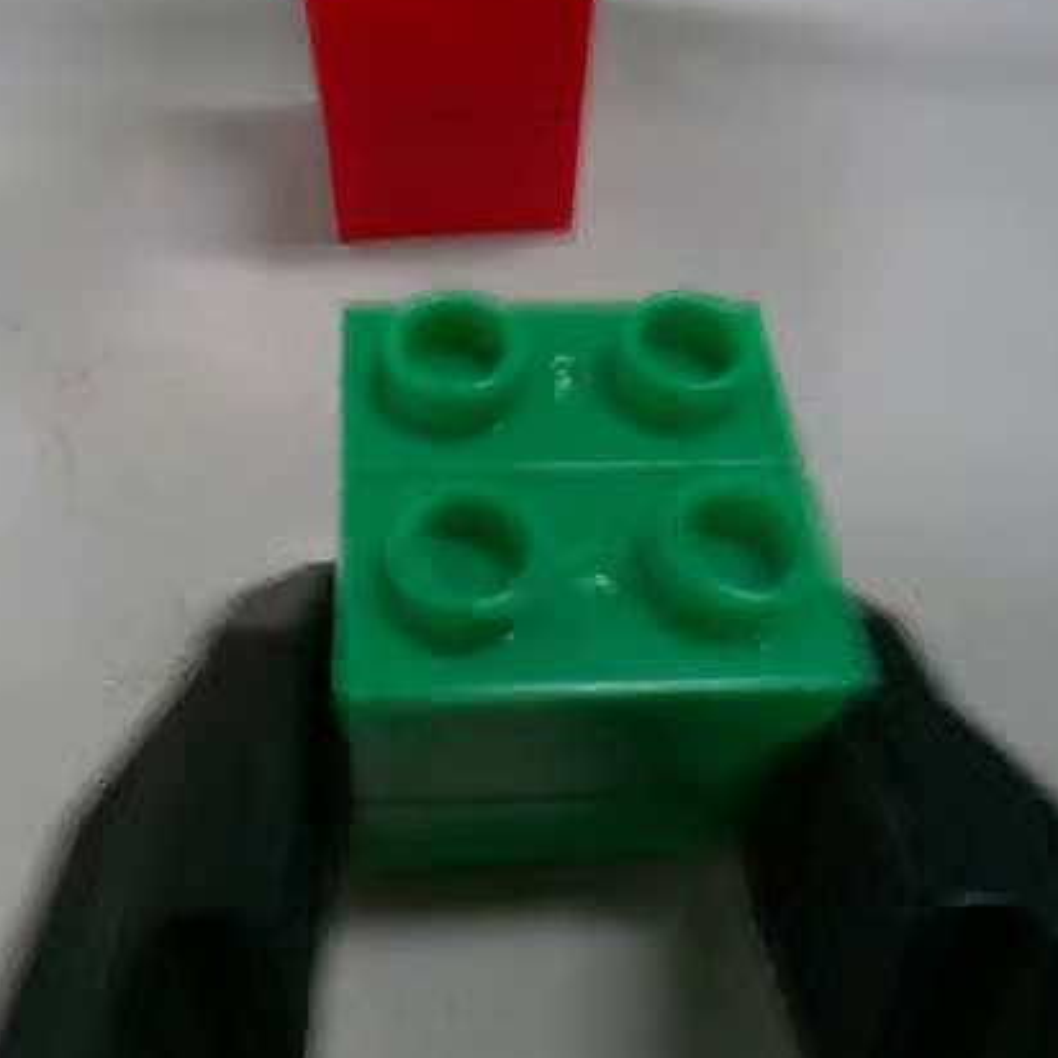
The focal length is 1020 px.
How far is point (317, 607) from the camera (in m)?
0.089
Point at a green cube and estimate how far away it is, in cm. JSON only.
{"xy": [594, 615], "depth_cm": 7.0}
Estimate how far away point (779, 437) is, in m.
0.078
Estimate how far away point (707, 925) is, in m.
0.084
